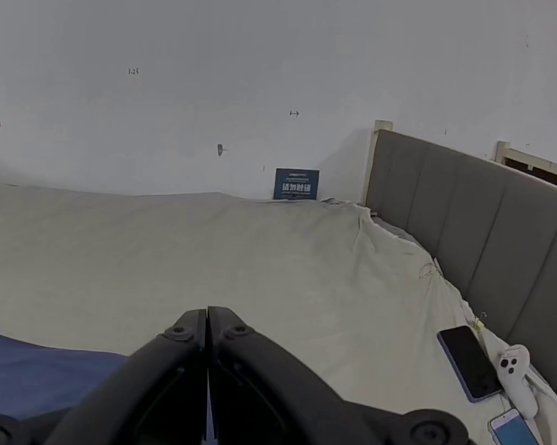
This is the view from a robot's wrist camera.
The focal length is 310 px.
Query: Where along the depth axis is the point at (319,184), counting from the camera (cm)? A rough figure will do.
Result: 125 centimetres.
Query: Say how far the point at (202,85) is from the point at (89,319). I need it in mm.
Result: 873 millimetres.
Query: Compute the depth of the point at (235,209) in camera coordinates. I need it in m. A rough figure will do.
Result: 1.03 metres.
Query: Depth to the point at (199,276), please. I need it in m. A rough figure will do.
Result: 0.64 metres.
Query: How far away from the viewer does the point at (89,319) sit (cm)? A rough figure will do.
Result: 45 centimetres.
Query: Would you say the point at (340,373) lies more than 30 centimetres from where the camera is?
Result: Yes.
